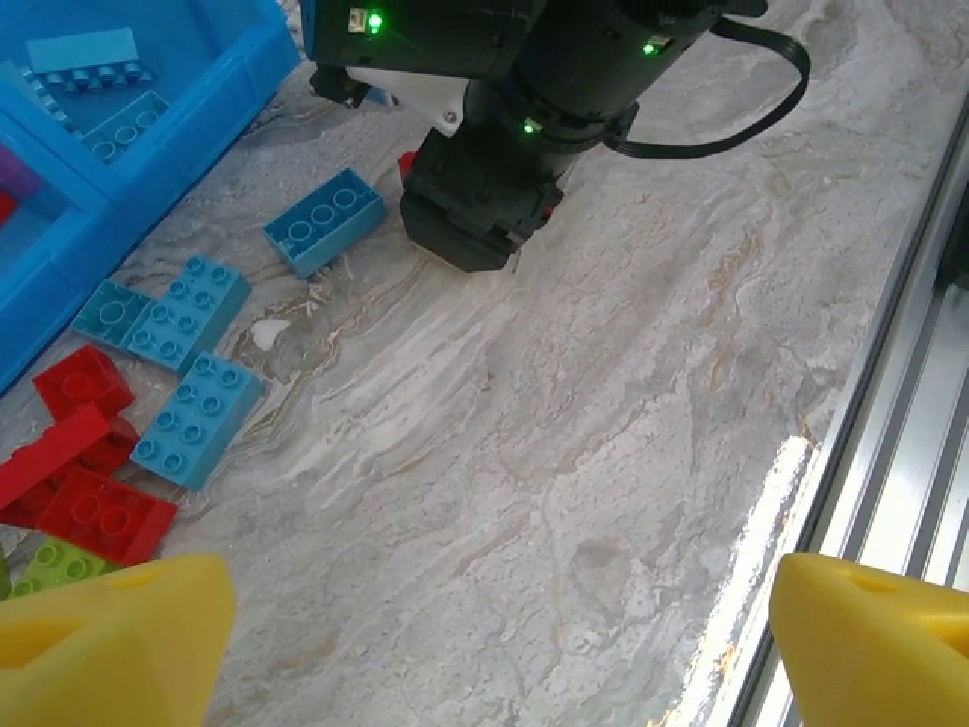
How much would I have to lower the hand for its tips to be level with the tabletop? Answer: About 0.203 m.
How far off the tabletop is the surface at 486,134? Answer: About 0.108 m.
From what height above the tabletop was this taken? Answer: About 0.302 m.
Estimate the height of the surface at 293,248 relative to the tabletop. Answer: About 0.018 m.
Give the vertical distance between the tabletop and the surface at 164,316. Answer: About 0.024 m.
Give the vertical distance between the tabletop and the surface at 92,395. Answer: About 0.020 m.
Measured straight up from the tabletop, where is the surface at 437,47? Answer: About 0.177 m.
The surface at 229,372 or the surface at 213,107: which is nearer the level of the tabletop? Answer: The surface at 229,372.
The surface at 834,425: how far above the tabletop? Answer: About 0.000 m.
